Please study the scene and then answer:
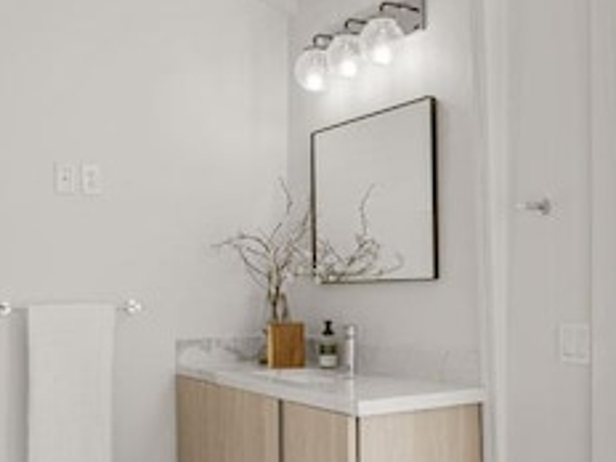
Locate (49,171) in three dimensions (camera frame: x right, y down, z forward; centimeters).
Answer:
(-86, -19, 302)

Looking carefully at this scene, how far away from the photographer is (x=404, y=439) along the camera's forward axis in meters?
2.29

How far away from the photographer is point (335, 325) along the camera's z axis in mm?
3236

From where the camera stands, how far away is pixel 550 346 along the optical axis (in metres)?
2.25

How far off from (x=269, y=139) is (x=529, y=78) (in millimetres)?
1367

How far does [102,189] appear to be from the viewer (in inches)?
123

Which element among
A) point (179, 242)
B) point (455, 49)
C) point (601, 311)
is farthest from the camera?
point (179, 242)

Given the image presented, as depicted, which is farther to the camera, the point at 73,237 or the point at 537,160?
the point at 73,237

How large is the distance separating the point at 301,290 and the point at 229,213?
410 mm

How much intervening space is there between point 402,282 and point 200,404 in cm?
84

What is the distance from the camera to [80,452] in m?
2.93

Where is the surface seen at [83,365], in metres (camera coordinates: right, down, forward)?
(-0.75, 0.46, 2.97)

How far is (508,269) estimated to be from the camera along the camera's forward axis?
2.39 m

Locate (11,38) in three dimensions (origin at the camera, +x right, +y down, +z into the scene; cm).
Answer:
(-97, -63, 301)

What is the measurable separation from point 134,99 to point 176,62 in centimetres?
23

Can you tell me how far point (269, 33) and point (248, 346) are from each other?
1.24m

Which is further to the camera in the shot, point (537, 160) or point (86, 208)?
point (86, 208)

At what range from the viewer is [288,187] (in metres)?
3.51

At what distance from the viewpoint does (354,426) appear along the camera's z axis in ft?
7.25

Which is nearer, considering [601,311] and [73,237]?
[601,311]

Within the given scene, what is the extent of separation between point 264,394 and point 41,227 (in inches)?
38.8

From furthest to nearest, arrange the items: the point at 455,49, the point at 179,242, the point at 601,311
the point at 179,242
the point at 455,49
the point at 601,311

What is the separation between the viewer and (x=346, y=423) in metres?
2.23
